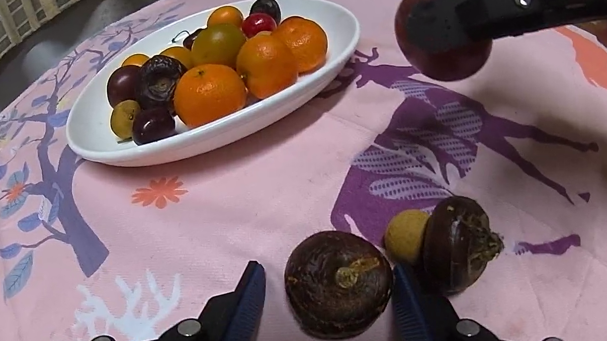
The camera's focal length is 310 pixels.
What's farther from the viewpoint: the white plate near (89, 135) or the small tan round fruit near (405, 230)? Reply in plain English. In terms of distance to the camera, between the white plate near (89, 135) and the small tan round fruit near (405, 230) the larger belongs to the white plate.
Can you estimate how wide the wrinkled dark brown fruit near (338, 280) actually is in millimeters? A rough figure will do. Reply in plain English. The breadth of the wrinkled dark brown fruit near (338, 280) is about 39 millimetres.
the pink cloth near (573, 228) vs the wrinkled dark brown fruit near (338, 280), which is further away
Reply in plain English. Between the pink cloth near (573, 228) and the wrinkled dark brown fruit near (338, 280), the greater distance from the camera belongs to the pink cloth.
